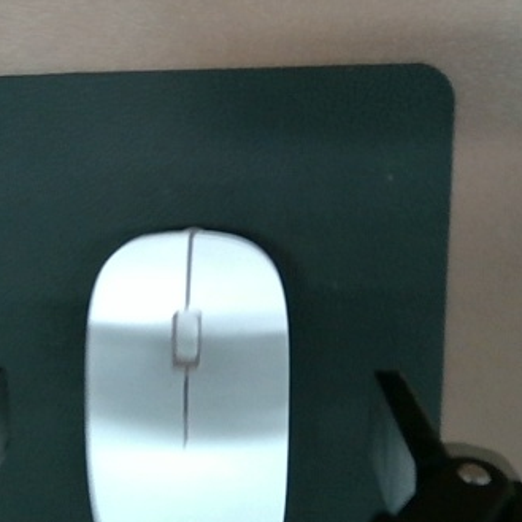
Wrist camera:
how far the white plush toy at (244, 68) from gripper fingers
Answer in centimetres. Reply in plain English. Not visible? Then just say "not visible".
not visible
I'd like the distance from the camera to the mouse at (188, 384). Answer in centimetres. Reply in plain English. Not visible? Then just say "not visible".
Around 16.8 cm.
